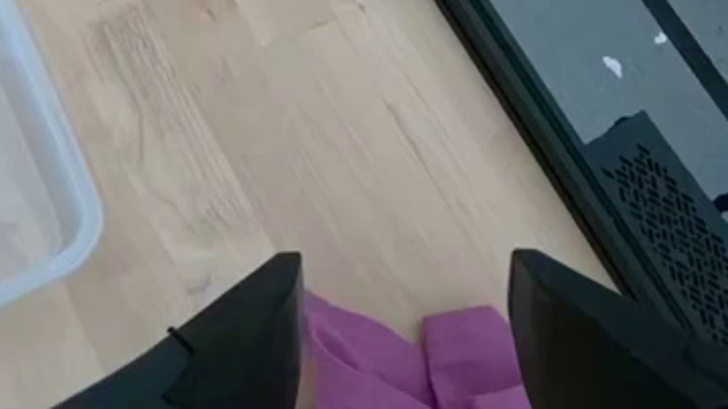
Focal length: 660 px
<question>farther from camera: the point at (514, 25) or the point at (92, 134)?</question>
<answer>the point at (514, 25)</answer>
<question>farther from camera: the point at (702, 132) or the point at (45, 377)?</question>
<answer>the point at (702, 132)</answer>
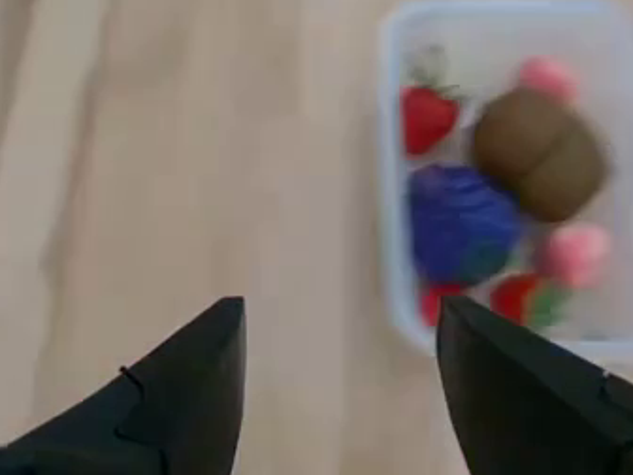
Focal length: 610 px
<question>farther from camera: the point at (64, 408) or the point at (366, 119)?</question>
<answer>the point at (366, 119)</answer>
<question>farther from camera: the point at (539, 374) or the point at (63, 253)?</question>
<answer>the point at (63, 253)</answer>
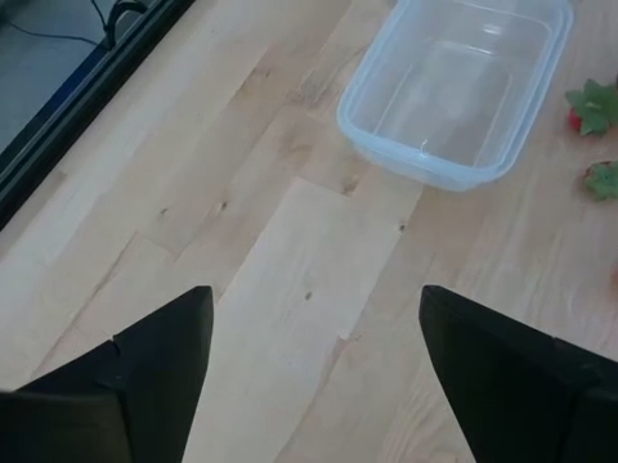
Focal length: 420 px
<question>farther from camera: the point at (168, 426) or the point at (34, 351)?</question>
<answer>the point at (34, 351)</answer>
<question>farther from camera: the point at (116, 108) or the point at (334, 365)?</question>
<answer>the point at (116, 108)</answer>
